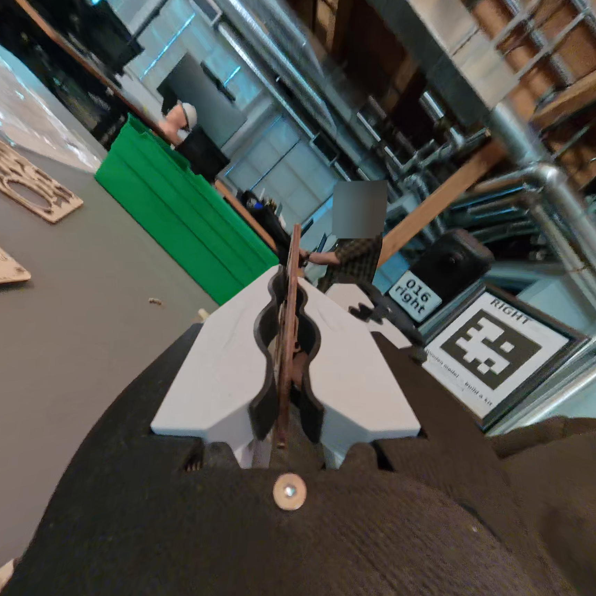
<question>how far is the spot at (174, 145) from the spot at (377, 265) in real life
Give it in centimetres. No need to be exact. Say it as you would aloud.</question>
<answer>two hundred forty-nine centimetres</answer>
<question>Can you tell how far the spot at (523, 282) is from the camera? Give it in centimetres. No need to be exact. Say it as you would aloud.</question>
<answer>three hundred centimetres</answer>
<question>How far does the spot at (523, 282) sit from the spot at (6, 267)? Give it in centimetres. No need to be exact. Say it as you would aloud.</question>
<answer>three hundred eighty-four centimetres</answer>
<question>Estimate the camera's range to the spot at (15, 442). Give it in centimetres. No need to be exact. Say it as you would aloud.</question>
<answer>twelve centimetres</answer>
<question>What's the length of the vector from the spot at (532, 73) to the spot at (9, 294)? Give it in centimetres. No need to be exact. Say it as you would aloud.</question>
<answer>three hundred seventy-seven centimetres</answer>
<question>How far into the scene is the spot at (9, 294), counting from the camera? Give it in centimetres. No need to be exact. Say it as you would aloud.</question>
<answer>seventeen centimetres</answer>
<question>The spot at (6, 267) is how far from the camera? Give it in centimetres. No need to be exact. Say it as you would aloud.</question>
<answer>seventeen centimetres</answer>
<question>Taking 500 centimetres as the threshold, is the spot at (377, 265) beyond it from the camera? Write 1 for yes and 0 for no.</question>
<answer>0</answer>
